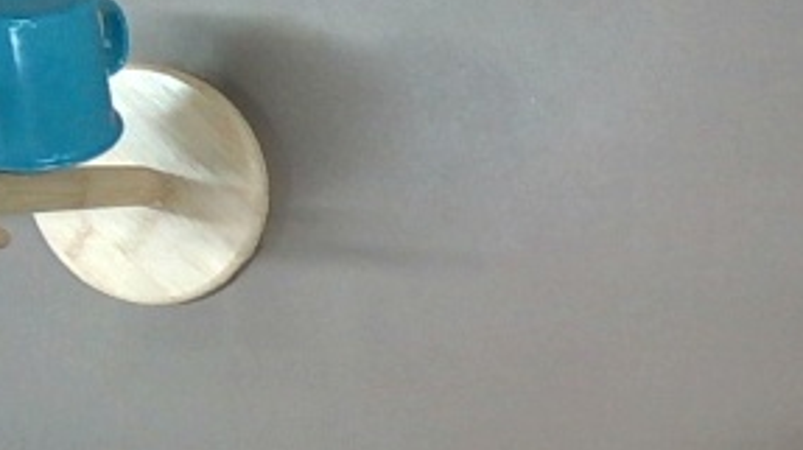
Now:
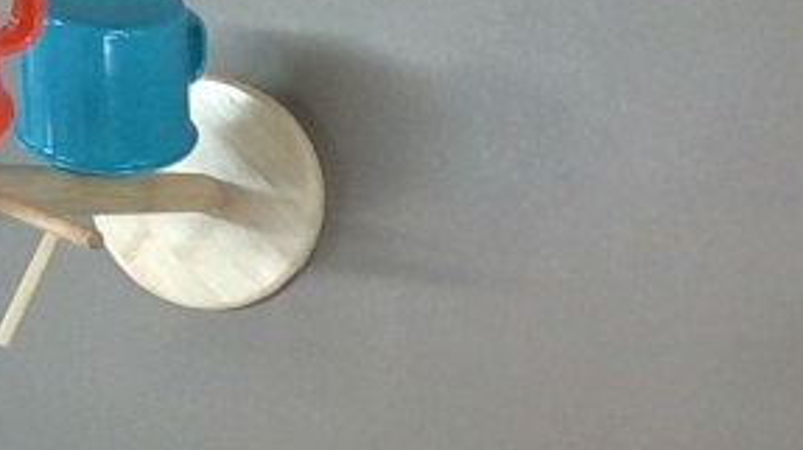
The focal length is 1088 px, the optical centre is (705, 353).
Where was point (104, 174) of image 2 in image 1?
[24, 171]
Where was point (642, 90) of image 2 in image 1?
[586, 54]
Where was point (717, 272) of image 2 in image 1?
[675, 237]
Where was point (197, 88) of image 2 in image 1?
[122, 77]
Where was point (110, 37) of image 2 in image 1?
[16, 28]
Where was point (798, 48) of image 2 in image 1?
[745, 1]
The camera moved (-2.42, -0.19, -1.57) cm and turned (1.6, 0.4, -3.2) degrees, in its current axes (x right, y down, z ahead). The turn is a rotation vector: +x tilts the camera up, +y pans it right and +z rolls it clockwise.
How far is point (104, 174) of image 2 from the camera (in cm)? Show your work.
In image 1: (24, 171)
Lens distortion: too large to triangulate
Estimated depth ≈ 48.2 cm
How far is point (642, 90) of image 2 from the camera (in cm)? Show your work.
In image 1: (586, 54)
Lens distortion: small
Corrected for the turn = (586, 54) rotated by (-1.6, -0.4, 3.2) degrees = (595, 80)
Shift in x = 595 - 642 = -47 px
Pixels from centre = 595 - 705 = -110 px
Depth = (focal length · move right - pixels from centre · move ahead) / shift = (1088 · (-2.42) - (-110) · (-1.57)) / (-47) = (-2632.96 - 172.7) / (-47) = -2805.66 / (-47) = 59.7 cm
